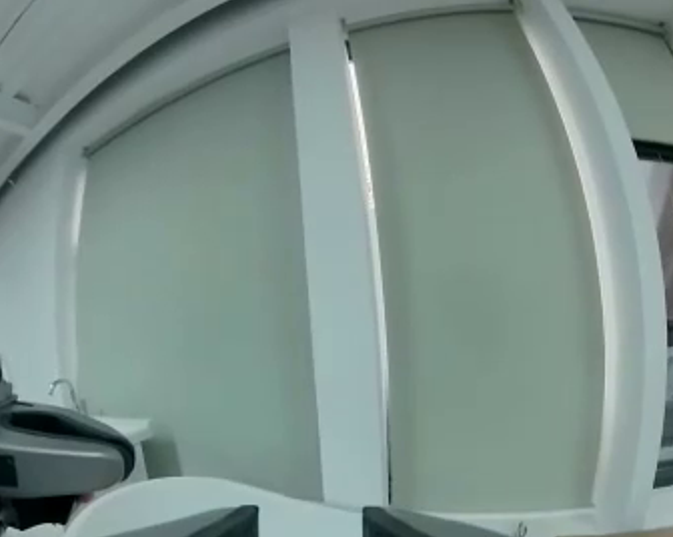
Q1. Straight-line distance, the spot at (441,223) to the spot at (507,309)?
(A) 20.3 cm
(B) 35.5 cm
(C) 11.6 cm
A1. B

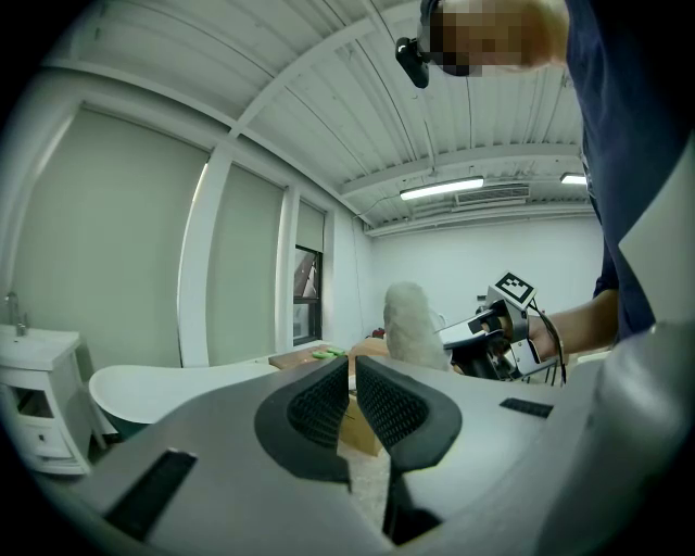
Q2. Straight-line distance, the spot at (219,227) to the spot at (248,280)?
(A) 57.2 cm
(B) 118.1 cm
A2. A

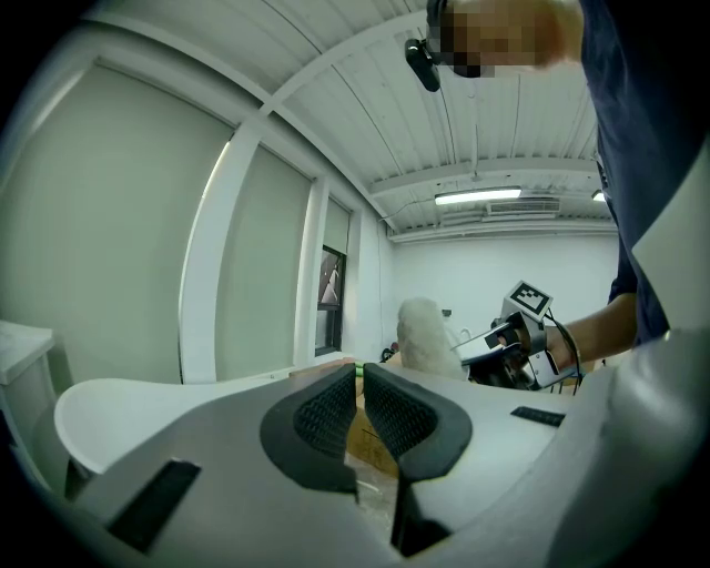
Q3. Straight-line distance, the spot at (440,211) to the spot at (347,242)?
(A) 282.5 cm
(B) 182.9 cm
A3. B

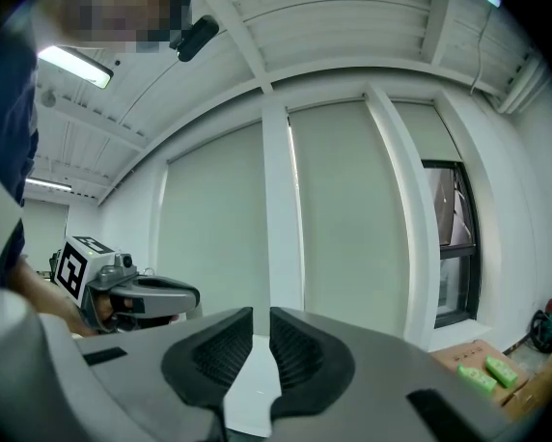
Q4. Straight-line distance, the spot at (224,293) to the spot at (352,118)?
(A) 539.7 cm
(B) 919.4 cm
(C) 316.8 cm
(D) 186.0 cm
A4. D

